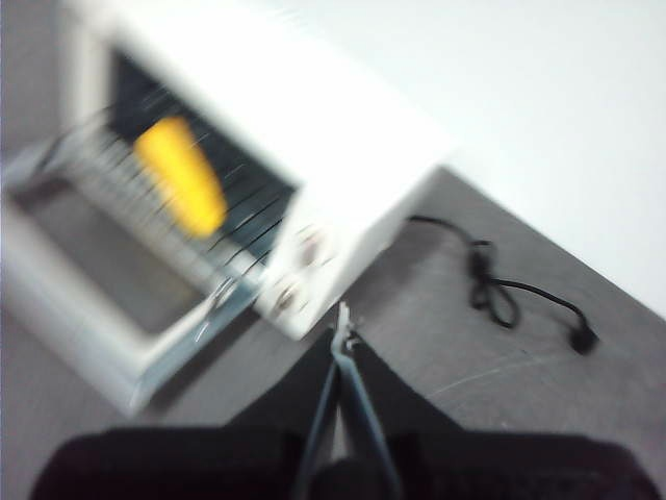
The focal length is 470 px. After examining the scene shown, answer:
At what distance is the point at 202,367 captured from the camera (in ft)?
1.530

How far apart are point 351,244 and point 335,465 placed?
296 millimetres

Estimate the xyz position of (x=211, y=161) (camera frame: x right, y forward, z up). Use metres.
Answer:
(-0.166, 0.603, 0.111)

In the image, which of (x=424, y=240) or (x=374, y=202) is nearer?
(x=374, y=202)

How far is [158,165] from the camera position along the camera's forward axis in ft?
1.521

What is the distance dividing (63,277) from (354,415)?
16.77 inches

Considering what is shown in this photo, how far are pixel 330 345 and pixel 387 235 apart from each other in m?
0.433

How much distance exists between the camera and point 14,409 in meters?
0.385

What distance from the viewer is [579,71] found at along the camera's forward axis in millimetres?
694

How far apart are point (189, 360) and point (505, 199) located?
635 mm

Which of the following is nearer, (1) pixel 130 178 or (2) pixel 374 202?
(2) pixel 374 202

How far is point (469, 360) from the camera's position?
0.601 meters

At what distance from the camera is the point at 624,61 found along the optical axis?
2.155 ft

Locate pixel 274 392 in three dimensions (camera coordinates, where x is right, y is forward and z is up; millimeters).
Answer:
(-13, 91, -28)

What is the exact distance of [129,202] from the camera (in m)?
0.517

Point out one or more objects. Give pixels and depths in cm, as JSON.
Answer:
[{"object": "blurred corn", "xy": [182, 174], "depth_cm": 45.9}]

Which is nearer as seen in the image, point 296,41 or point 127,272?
point 127,272

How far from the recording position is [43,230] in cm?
48.0
